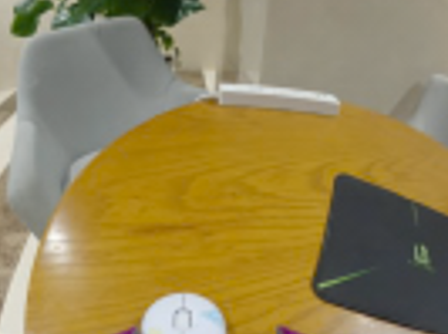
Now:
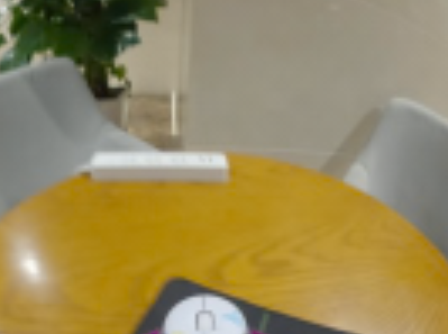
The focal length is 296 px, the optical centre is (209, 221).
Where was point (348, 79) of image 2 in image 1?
[397, 54]
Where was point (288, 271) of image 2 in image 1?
[412, 180]
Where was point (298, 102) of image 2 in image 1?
[356, 71]
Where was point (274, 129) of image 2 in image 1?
[335, 94]
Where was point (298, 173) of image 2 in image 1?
[385, 119]
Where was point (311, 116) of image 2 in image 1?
[367, 84]
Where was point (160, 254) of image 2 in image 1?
[317, 159]
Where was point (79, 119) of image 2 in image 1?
[147, 74]
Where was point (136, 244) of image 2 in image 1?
[292, 150]
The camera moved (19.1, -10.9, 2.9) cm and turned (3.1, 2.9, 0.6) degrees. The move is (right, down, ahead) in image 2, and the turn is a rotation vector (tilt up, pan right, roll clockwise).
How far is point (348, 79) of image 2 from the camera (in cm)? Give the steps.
Match in image 1: (397, 54)
Lens distortion: too large to triangulate
Depth by eye ≈ 86.6 cm
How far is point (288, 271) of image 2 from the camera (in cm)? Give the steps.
Match in image 1: (412, 180)
Lens distortion: too large to triangulate
Depth by eye ≈ 35.9 cm
